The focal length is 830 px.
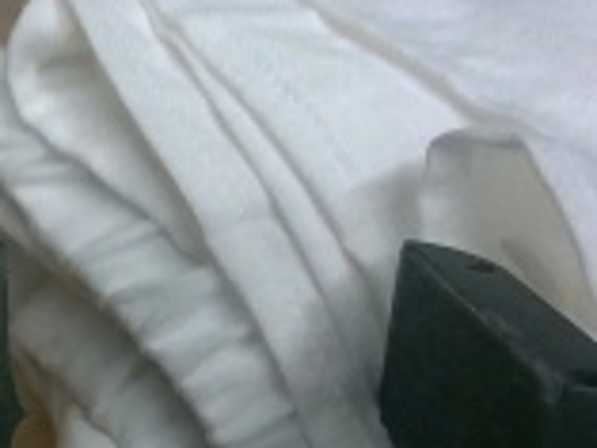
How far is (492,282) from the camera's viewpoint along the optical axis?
0.310ft

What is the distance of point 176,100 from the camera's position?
11.4 centimetres

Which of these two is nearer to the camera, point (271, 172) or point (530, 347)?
point (530, 347)

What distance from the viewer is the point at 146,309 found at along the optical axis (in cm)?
9.9

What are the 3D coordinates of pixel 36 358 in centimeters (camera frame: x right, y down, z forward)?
(-3.7, 1.9, 11.1)

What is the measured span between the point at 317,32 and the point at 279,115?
29mm

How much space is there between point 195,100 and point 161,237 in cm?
2.1

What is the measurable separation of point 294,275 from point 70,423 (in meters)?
0.035

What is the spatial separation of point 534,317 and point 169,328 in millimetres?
40

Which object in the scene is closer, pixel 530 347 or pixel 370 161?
pixel 530 347

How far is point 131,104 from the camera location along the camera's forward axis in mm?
110

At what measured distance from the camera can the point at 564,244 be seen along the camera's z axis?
0.107 m

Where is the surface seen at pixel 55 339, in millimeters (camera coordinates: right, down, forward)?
(-33, 16, 108)

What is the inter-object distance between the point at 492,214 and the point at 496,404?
0.036 m

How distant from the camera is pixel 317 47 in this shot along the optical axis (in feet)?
0.455

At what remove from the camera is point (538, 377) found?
3.05 inches

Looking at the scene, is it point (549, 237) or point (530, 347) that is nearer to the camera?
point (530, 347)

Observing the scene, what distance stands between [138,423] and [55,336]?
19mm

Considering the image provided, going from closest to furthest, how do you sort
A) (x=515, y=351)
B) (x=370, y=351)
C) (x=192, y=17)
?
(x=515, y=351) → (x=370, y=351) → (x=192, y=17)

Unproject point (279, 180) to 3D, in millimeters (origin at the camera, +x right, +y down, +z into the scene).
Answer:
(-3, -6, 110)

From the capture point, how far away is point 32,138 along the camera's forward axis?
114 millimetres

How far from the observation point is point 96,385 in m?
0.103

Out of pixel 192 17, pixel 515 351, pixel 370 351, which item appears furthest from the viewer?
pixel 192 17
